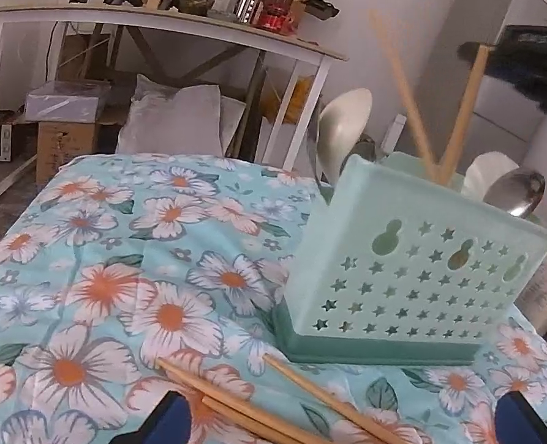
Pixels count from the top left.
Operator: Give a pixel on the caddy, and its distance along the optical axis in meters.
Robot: <412, 280>, 0.22 m
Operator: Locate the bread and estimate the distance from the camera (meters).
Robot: not in this picture
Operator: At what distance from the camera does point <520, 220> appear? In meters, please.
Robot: 0.21
